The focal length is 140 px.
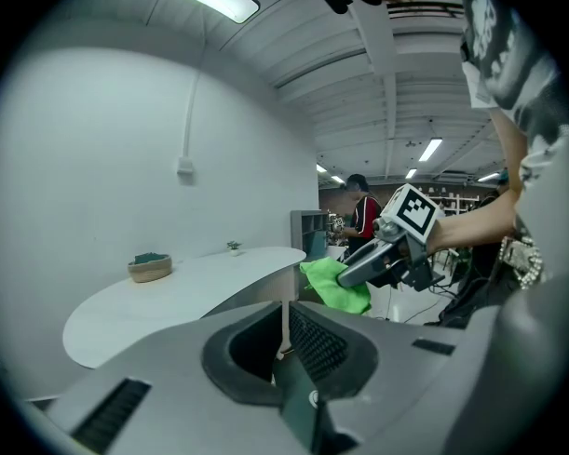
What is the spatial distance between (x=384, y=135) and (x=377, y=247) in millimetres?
3408

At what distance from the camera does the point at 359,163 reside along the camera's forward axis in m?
3.992

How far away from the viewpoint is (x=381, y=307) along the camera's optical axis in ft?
4.773

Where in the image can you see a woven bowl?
[151,266]

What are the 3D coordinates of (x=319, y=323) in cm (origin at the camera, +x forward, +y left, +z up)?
(7.0, -2.0, -5.5)

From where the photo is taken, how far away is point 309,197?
204.0cm

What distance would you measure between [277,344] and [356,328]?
66 millimetres

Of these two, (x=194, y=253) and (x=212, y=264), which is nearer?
(x=212, y=264)

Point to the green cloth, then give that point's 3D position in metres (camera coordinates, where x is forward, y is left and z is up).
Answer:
(333, 284), at (0.211, -0.080, -0.092)

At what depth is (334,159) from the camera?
153.07 inches

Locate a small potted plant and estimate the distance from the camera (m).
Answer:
(232,247), 0.850 m

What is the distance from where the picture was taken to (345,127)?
2.238 metres

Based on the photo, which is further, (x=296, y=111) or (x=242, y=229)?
(x=296, y=111)

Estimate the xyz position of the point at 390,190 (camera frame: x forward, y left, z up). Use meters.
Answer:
(4.711, -4.186, 1.485)

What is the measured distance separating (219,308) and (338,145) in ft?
11.937

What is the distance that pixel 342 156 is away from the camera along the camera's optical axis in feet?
12.124

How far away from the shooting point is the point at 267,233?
1341 millimetres

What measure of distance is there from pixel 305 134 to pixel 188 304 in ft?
7.938

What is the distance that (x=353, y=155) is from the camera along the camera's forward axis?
357.1 centimetres

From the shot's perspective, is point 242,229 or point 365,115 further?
point 365,115
